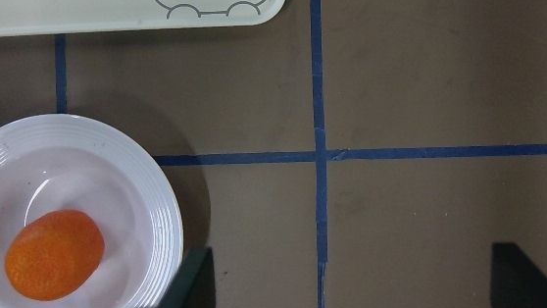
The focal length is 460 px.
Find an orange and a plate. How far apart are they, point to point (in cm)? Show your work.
Orange: pixel (54, 253), depth ~ 37.0 cm
Plate: pixel (162, 199), depth ~ 40.9 cm
Difference across the image ~ 8.3 cm
Depth difference = 40.9 - 37.0 = 3.9 cm
Distance = sqrt(difference across the image**2 + depth difference**2) = sqrt(8.3**2 + 3.9**2) = 9.2 cm
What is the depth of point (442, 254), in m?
0.439
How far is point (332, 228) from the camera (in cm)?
43.9
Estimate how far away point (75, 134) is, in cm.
40.7
